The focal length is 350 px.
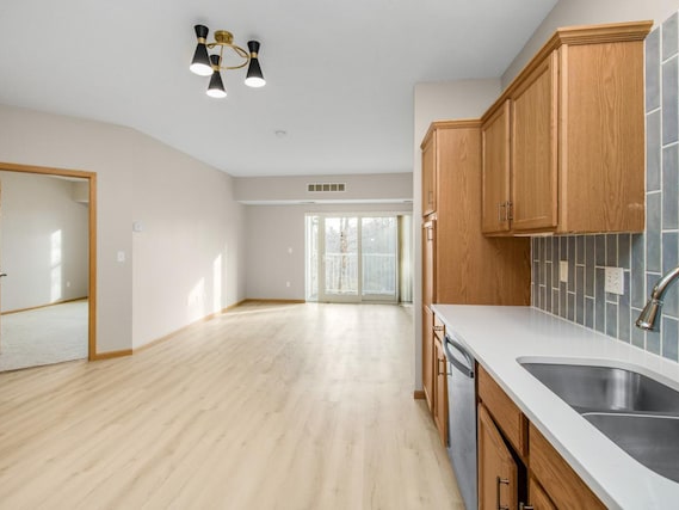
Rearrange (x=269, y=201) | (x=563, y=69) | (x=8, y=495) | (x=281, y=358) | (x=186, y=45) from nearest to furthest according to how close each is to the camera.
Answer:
(x=563, y=69)
(x=8, y=495)
(x=186, y=45)
(x=281, y=358)
(x=269, y=201)

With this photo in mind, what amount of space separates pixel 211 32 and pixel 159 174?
108 inches

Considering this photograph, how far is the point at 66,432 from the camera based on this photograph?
7.57 ft

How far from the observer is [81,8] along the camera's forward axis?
1.97 metres

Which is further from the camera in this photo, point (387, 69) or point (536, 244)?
point (387, 69)

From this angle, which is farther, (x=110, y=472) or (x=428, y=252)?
(x=428, y=252)

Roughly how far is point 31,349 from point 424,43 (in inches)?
211

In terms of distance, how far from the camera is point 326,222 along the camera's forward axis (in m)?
7.74

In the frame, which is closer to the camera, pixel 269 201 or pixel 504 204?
pixel 504 204

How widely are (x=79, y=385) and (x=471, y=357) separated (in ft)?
11.1

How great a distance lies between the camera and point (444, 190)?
7.81 feet

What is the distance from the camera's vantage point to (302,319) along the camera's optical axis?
6.03 meters

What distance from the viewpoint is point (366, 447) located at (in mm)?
2238

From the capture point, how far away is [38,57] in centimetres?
247

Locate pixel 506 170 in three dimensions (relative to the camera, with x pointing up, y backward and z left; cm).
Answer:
(45, -191, -88)

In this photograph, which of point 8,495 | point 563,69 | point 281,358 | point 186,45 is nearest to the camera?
point 563,69

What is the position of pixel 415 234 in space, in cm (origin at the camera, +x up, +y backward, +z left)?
(18, -306, -65)

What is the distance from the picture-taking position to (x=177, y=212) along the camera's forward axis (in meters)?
4.90

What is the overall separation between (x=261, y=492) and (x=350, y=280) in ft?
19.7

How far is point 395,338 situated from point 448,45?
11.7 feet

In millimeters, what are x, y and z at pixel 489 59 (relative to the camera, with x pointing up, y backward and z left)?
(1433, -2635, -1094)

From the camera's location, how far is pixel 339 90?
3104mm

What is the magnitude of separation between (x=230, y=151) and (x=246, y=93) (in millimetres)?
2023
